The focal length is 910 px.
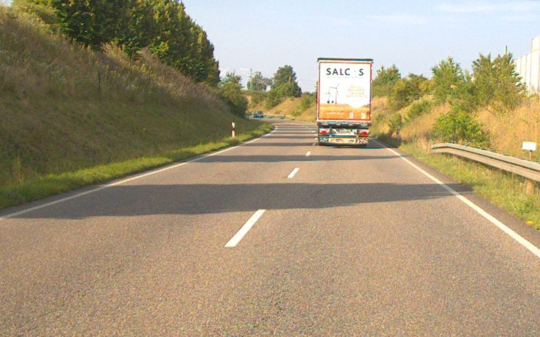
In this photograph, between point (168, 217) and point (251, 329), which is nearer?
point (251, 329)

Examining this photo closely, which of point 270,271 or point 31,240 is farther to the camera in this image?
point 31,240

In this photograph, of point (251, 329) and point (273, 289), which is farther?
point (273, 289)

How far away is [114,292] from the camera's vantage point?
8.07m

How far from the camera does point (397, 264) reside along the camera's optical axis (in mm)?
9388

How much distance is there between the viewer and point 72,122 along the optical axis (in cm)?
3261

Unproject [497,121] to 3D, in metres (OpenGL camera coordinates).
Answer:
(10.66, 2.09, -42.01)

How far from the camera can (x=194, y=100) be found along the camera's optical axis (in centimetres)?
7086

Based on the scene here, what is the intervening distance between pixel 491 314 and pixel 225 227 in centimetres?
587

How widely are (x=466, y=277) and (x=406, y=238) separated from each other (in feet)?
8.37

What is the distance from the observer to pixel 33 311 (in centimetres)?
738

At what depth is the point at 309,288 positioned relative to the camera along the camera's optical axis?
8115 mm

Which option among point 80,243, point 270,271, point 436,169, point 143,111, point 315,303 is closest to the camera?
point 315,303

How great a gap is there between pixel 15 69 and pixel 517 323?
27364 millimetres

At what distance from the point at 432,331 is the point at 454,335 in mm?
190

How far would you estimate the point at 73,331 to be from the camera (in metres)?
6.67

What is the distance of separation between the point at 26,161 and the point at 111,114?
50.8 feet

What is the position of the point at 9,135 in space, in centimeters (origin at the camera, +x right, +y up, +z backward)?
(-694, 88, -2548)

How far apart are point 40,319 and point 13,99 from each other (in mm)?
23914

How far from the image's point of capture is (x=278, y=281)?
28.0 feet

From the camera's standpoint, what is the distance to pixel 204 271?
29.6 feet

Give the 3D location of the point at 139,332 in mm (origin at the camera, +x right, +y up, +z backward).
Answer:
(-894, -1079, -6569)

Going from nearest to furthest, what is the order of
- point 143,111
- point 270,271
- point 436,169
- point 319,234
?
point 270,271 < point 319,234 < point 436,169 < point 143,111
